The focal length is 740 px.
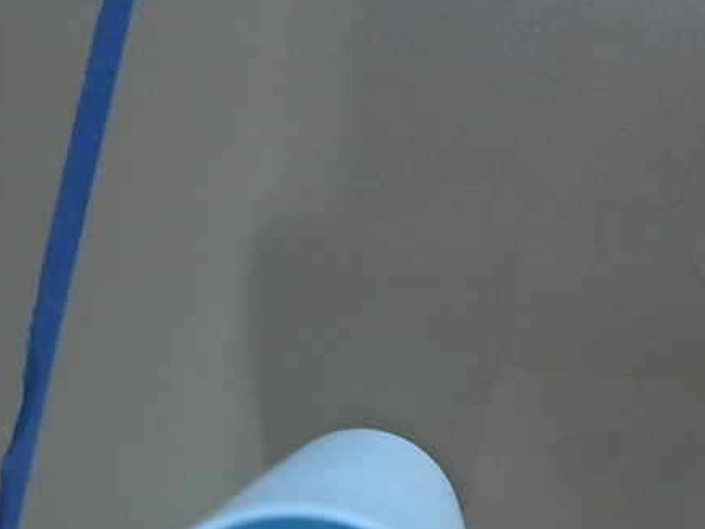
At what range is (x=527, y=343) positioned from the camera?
213 mm

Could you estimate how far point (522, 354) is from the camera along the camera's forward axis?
0.701 feet

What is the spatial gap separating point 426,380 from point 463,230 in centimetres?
4.5

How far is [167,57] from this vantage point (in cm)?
22.3

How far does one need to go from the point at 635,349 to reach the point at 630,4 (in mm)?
98

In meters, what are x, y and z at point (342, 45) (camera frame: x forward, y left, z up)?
(0.213, 0.003, 0.063)

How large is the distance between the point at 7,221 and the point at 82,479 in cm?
8.3

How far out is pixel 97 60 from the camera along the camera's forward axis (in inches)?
8.91

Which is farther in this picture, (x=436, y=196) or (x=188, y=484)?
(x=188, y=484)

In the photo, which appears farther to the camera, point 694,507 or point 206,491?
point 206,491

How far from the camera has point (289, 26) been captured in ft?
0.706

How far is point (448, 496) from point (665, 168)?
0.363ft

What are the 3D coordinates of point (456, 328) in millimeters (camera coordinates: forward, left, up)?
(216, -31, -19)

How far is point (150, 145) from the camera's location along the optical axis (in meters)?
0.226

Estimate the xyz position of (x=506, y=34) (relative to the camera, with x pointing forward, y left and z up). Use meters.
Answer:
(0.205, -0.044, 0.065)

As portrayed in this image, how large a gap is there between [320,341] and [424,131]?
2.74 inches

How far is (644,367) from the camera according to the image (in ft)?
0.683

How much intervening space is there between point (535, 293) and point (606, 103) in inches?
2.27

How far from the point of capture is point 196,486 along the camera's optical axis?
23.6 cm

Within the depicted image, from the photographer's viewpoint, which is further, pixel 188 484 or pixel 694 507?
pixel 188 484

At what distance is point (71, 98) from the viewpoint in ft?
0.751
